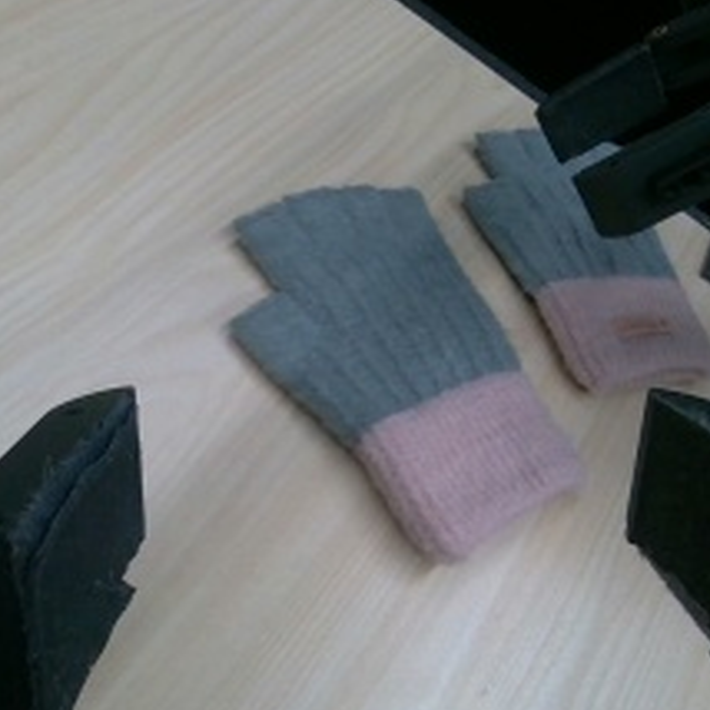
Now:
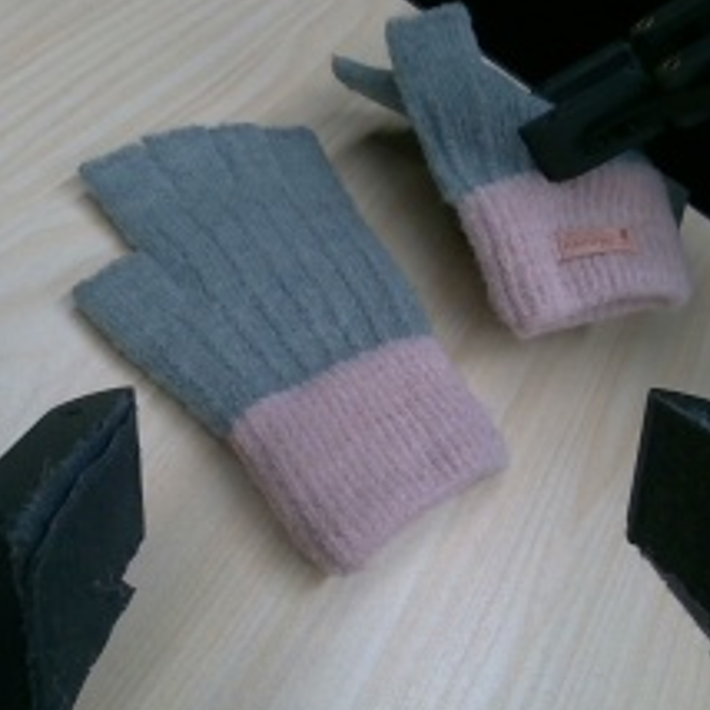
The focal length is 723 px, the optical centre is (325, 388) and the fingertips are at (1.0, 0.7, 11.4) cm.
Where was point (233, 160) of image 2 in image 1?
[355, 217]
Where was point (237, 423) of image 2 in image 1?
[366, 436]
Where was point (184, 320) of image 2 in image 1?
[319, 350]
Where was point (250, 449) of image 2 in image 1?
[377, 458]
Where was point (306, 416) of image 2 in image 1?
[421, 433]
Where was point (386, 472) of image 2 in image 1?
[485, 482]
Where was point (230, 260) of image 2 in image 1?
[355, 301]
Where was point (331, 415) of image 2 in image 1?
[440, 433]
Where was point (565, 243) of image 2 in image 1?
[622, 327]
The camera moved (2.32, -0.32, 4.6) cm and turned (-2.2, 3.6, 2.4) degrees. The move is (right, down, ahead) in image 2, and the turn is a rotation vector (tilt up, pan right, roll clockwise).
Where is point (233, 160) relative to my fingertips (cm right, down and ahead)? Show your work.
In image 1: (355, 217)
Lens distortion: small
Corrected for the turn = (355, 217) rotated by (2.2, -3.6, -2.4) degrees = (302, 187)
Shift in x = 302 − 233 = 69 px
Pixels from centre = 302 − 325 = -23 px
Depth = (focal length × move right − pixels from centre × move ahead) / shift = (723 × 2.32 − (-23) × 4.6) / 69 = (1677.36 − (-105.8)) / 69 = 1783.16 / 69 = 25.8 cm
Right of the camera = (x − centre x) × depth / focal length = (233 − 325) × 25.8 / 723 = -3.3 cm
Down from the camera = (y − centre y) × depth / focal length = (160 − 388) × 25.8 / 723 = -8.1 cm
Offset = (right, down, depth) − fingertips = (-3.3, -8.1, 25.8) − (1.0, 0.7, 11.4) = (-4.3, -8.8, 14.4) cm
Is that point where the fingertips would close? no
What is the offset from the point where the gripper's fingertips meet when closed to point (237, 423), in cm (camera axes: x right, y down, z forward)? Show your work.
In image 1: (366, 436)
Lens distortion: small
Corrected for the turn = (366, 436) rotated by (2.2, -3.6, -2.4) degrees = (322, 407)
Shift in x = 322 − 237 = 85 px
Pixels from centre = 322 − 325 = -3 px
Depth = (focal length × move right − pixels from centre × move ahead) / shift = (723 × 2.32 − (-3) × 4.6) / 85 = (1677.36 − (-13.8)) / 85 = 1691.16 / 85 = 19.9 cm
Right of the camera = (x − centre x) × depth / focal length = (237 − 325) × 19.9 / 723 = -2.4 cm
Down from the camera = (y − centre y) × depth / focal length = (423 − 388) × 19.9 / 723 = 1.0 cm
Offset = (right, down, depth) − fingertips = (-2.4, 1.0, 19.9) − (1.0, 0.7, 11.4) = (-3.4, 0.3, 8.5) cm
Is that point where the fingertips would close? no
